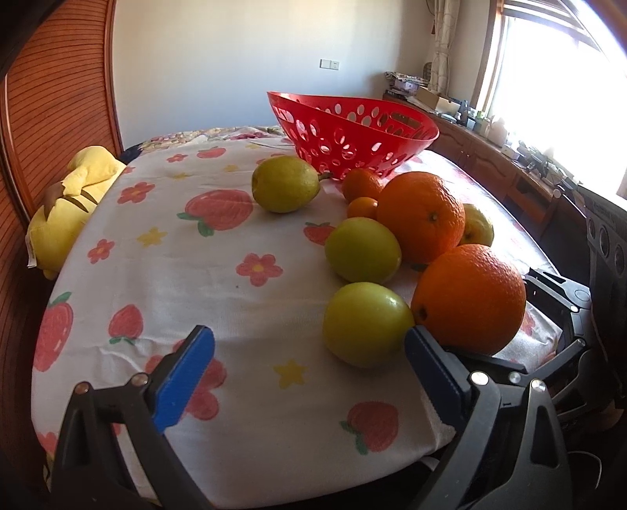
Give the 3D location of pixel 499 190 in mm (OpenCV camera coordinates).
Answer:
(1109, -414, 1046)

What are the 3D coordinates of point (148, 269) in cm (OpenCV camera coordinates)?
(-14.0, 0.7, 17.3)

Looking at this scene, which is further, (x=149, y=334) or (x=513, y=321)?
(x=149, y=334)

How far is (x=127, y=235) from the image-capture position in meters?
0.20

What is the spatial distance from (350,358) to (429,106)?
6.593ft

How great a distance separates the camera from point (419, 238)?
0.16 metres

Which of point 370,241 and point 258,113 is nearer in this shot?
point 370,241

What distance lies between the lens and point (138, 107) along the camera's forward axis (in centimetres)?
133.4

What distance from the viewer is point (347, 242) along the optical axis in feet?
0.54

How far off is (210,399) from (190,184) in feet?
0.83

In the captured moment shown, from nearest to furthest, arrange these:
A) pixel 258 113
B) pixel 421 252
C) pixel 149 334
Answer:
pixel 149 334 → pixel 421 252 → pixel 258 113

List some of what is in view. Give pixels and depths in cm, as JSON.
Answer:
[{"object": "green fruit", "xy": [366, 323], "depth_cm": 11.9}]

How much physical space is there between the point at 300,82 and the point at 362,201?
205.6cm

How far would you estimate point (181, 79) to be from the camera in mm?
1325

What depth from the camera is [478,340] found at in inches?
4.08

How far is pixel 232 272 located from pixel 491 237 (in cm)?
25.0

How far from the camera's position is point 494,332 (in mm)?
100

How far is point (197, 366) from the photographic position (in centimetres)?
8.8
